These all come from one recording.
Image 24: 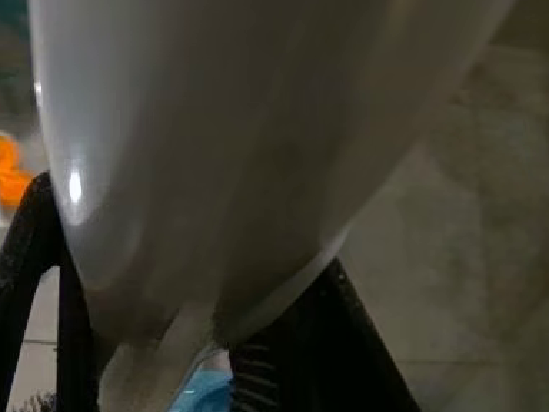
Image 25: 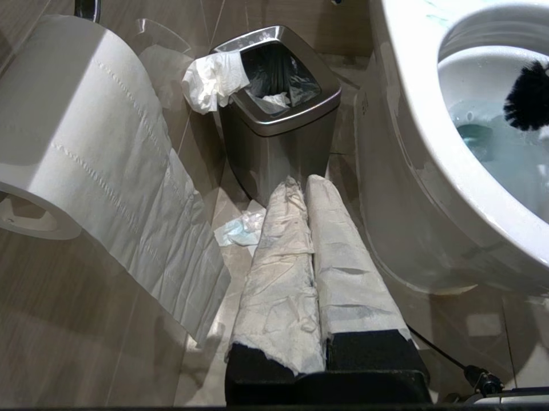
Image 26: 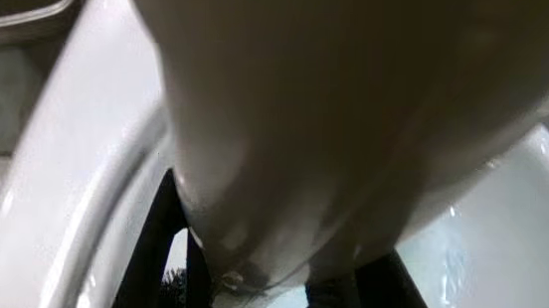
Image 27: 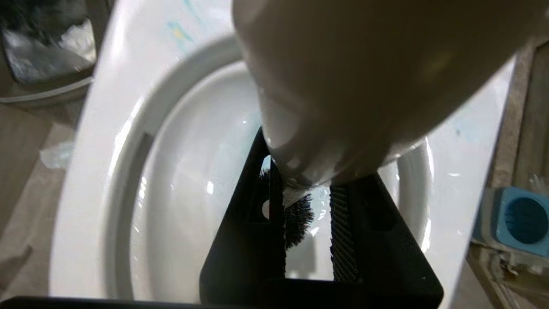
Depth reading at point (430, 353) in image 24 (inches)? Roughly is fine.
37

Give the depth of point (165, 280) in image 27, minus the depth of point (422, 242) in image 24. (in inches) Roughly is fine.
-24

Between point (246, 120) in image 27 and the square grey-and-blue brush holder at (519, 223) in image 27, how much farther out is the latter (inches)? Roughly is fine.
5

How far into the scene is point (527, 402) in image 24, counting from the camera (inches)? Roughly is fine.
37

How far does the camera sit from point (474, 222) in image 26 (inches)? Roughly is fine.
17

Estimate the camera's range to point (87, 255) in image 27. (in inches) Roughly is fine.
11

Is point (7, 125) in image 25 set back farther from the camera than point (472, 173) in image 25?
No.

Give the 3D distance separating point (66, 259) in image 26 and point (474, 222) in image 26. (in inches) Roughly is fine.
11

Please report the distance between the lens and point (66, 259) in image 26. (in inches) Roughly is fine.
10

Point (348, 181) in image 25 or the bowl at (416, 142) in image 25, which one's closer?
bowl at (416, 142) in image 25

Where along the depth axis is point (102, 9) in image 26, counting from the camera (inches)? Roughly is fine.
12

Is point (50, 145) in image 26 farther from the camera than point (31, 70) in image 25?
Yes.

